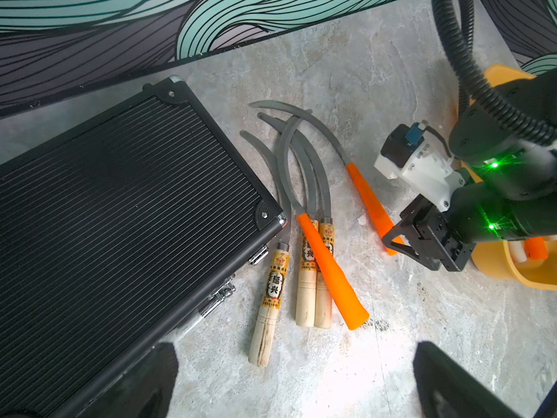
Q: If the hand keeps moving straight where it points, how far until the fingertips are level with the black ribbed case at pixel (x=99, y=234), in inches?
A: 5.2 in
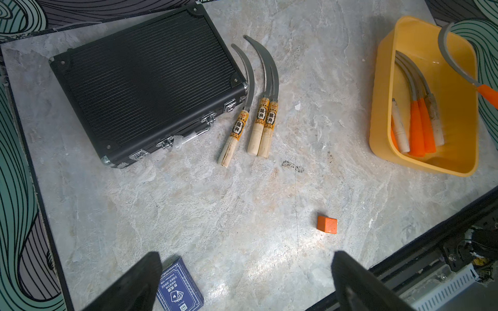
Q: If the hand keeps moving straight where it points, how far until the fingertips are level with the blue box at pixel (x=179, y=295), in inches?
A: 4.6 in
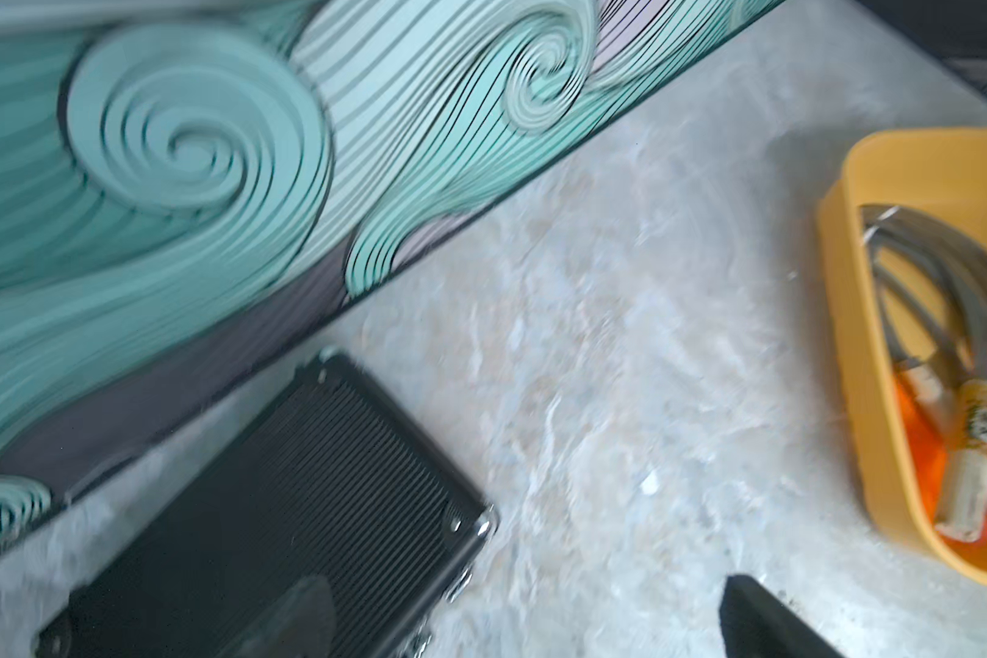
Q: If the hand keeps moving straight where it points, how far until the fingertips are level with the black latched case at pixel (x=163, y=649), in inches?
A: 4.4 in
